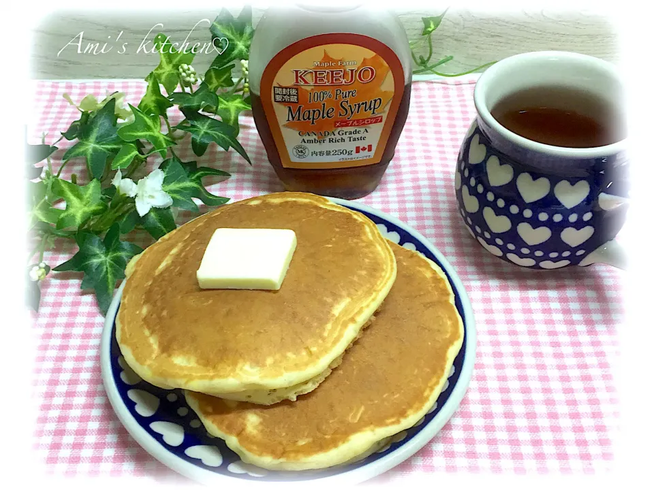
(1) Need depth of the spot at pixel (546,190) from the camera. In metres, please.
Solution: 0.379 m
(2) Need depth of the melting butter square from the camera. In metres, please.
Solution: 0.364 m
(3) Need depth of the golden brown pancake seen at (356,384) from the camera. In metres, please.
Solution: 0.348 m
(4) Need depth of the blue ceramic mug from the camera. In metres, please.
Solution: 0.377 m
(5) Need depth of the maple syrup bottle from the camera. In metres, please.
Solution: 0.423 m
(6) Need depth of the spot at pixel (542,290) from the camera. In metres, please.
Solution: 0.419 m
